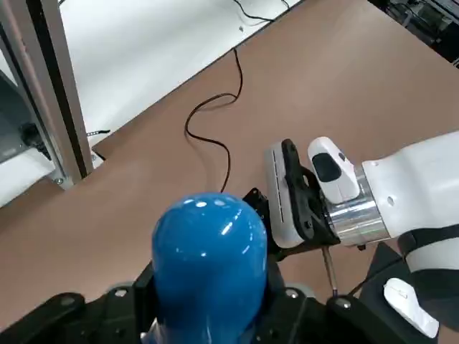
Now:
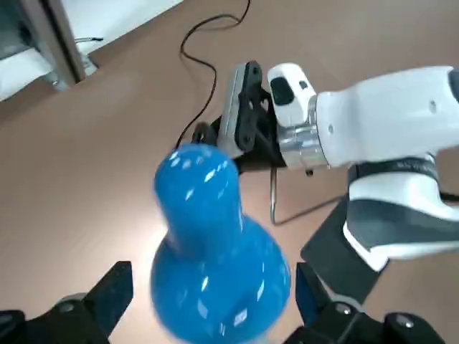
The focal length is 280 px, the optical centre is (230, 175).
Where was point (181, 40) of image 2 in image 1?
[184, 121]
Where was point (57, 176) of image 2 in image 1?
[66, 289]
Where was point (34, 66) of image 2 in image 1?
[36, 166]
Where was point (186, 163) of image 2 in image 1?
moved
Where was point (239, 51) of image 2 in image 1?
[242, 125]
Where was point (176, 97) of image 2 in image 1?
[188, 179]
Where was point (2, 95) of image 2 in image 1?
[1, 202]
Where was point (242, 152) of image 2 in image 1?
[303, 239]
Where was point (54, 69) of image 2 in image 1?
[59, 166]
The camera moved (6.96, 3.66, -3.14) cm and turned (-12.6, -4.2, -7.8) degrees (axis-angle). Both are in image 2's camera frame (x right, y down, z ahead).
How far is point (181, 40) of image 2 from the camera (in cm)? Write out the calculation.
In image 1: (184, 121)
Lens distortion: small
With the camera's turn undone = (184, 121) rotated by (12.6, 4.2, 7.8) degrees = (215, 49)
Parallax in x = 215 - 181 = 34 px
Pixels from centre = 215 - 230 = -15 px
Depth = (focal length × move right - pixels from centre × move ahead) / parallax = (280 × 6.96 - (-15) × (-3.14)) / 34 = (1948.8 - 47.1) / 34 = 1901.7 / 34 = 55.9 cm
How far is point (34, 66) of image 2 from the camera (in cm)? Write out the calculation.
In image 1: (36, 166)
Lens distortion: small
With the camera's turn undone = (36, 166) rotated by (12.6, 4.2, 7.8) degrees = (65, 80)
Parallax in x = 65 - 34 = 31 px
Pixels from centre = 65 - 230 = -165 px
Depth = (focal length × move right - pixels from centre × move ahead) / parallax = (280 × 6.96 - (-165) × (-3.14)) / 31 = (1948.8 - 518.1) / 31 = 1430.7 / 31 = 46.2 cm
